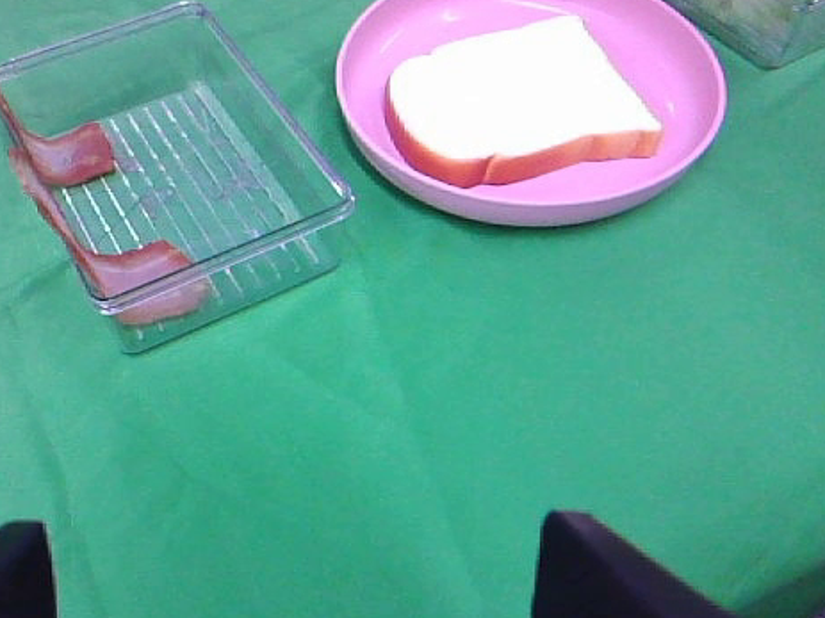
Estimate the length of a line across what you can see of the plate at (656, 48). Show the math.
True span ≈ 20.7 cm
Opposite edges: (337, 92), (726, 92)
Apparent span = 726 - 337 = 389 px
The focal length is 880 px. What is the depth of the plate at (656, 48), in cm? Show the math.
Distance from the camera = focal length * true span / apparent span = 880 * 20.7 / 389 = 46.8 cm
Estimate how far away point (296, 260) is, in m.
0.432
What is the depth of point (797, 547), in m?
0.368
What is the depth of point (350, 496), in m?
0.381
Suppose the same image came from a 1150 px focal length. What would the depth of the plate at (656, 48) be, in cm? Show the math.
Distance from the camera = focal length * true span / apparent span = 1150 * 20.7 / 389 = 61.2 cm
